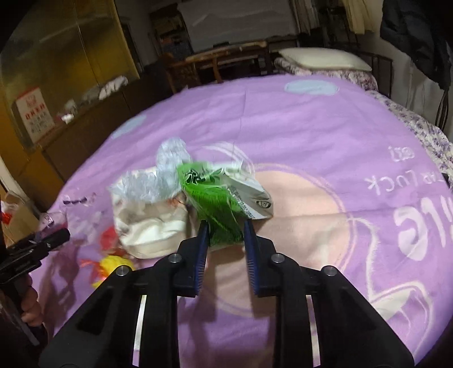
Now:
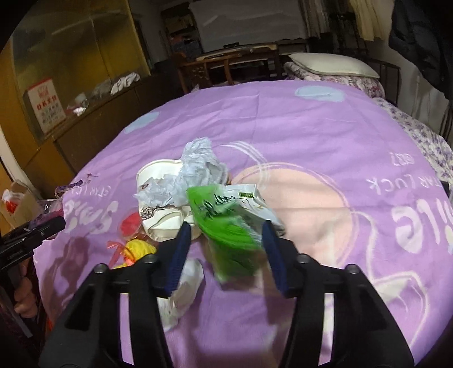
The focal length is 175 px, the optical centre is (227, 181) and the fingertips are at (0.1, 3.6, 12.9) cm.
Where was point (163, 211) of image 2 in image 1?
[139, 224]
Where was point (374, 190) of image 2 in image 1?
[373, 191]
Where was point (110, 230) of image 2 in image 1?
[94, 242]
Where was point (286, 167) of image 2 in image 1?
[274, 169]
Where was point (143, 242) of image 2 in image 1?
[118, 258]
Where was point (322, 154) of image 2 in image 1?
[314, 152]
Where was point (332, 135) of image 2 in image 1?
[325, 130]
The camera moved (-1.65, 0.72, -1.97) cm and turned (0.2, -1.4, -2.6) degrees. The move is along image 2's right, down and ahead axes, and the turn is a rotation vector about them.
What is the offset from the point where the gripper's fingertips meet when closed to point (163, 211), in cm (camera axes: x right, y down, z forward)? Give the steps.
In image 1: (139, 224)
Lens distortion: too large to triangulate
Estimated depth ≈ 16.1 cm
Right of the camera ≈ -6.3 cm
Down from the camera ≈ 2.9 cm
From the fingertips = (right, down, depth) - fingertips = (-6.3, 2.9, 16.1) - (0.1, 3.6, 12.9) = (-6.4, -0.7, 3.2) cm
Between the fingers? no
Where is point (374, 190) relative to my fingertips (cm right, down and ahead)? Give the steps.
In image 1: (373, 191)
Lens distortion: too large to triangulate
Estimated depth ≈ 15.3 cm
Right of the camera ≈ 17.6 cm
Down from the camera ≈ 1.2 cm
From the fingertips = (right, down, depth) - fingertips = (17.6, 1.2, 15.3) - (0.1, 3.6, 12.9) = (17.5, -2.4, 2.4) cm
Between the fingers? no
